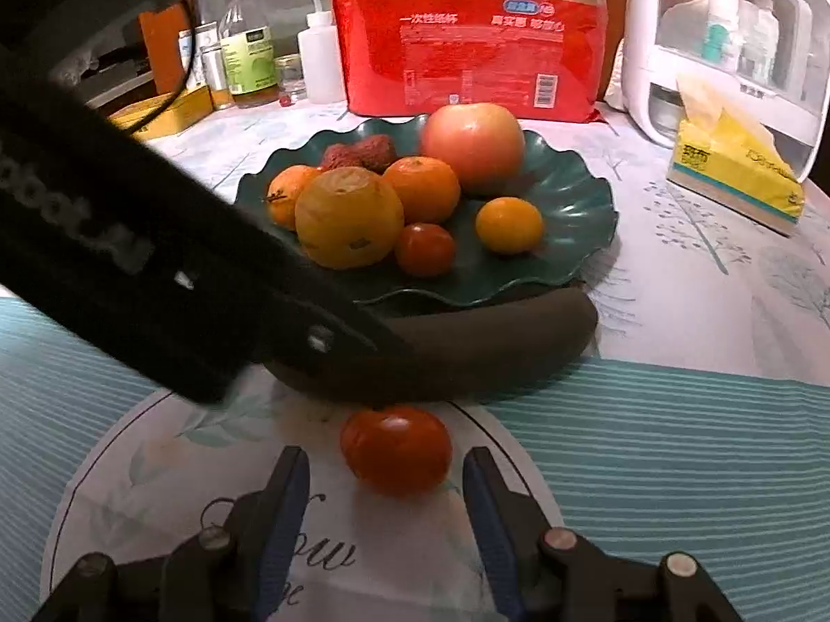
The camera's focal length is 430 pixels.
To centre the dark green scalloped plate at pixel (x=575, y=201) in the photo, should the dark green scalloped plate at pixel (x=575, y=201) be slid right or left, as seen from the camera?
left
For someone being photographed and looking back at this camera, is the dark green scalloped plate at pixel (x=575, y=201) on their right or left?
left
